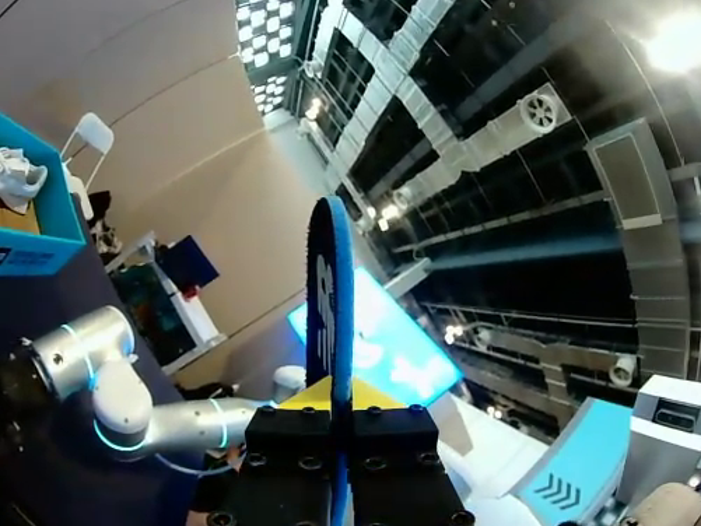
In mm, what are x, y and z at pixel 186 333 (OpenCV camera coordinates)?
(-937, 406, 1481)

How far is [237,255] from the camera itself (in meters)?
2.193

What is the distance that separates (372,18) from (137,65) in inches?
149.55

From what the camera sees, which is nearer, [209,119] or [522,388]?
[209,119]

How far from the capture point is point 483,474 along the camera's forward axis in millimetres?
2019

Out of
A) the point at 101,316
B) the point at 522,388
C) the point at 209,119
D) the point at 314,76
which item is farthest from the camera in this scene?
the point at 522,388

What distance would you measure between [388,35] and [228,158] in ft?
11.217

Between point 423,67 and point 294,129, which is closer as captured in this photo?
point 423,67

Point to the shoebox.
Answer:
(3,237)

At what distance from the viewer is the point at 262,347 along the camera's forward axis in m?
2.033

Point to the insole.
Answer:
[329,314]

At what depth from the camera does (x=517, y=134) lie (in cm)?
306.4

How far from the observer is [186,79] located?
171.6cm

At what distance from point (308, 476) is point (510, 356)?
24.242 ft

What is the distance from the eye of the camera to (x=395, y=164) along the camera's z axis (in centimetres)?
579.9

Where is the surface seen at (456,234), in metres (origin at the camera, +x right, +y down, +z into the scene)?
(2.188, -0.590, 5.811)

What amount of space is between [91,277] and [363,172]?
6.647m

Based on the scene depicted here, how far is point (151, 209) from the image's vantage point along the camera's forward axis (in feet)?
6.995

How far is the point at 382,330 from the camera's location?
5.834ft
